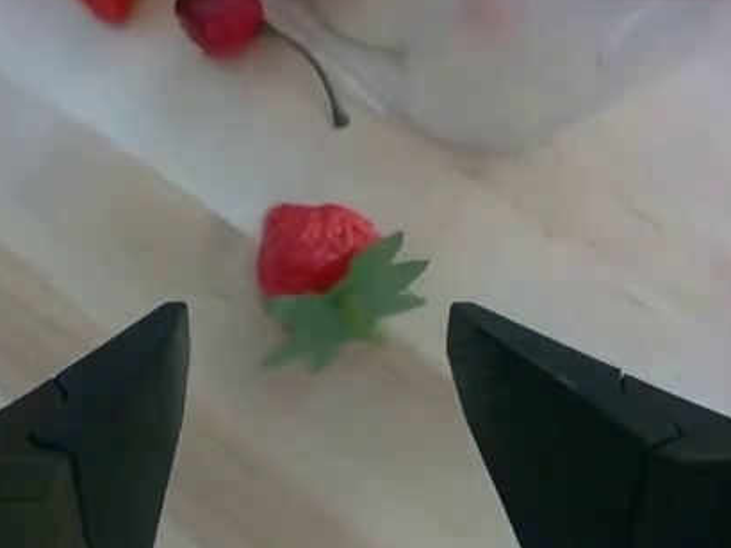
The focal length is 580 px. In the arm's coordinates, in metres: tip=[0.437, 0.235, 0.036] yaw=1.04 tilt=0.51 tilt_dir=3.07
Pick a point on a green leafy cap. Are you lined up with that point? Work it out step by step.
Green leafy cap: at (364, 293)
Spot straight below the gripper: (353, 318)
Offset right in the picture ≈ 0.003 m
Offset up in the picture ≈ 0.005 m
Picture right, in the arm's axes = (cos(yaw), sin(yaw)) = (cos(1.04), sin(1.04)) = (0.506, 0.862)
Picture up, in the arm's axes = (-sin(yaw), cos(yaw)) = (-0.862, 0.506)
Move = offset right · picture right + offset up · picture up = 0.003 · (0.506, 0.862) + 0.005 · (-0.862, 0.506) = (-0.003, 0.005) m
Goal = tip + move = (0.437, 0.235) + (-0.003, 0.005) = (0.434, 0.240) m
Distance to move = √((-0.003)² + 0.005²) = 0.006 m
Lined up (within 0.02 m)? 0.006 < 0.02, so yes
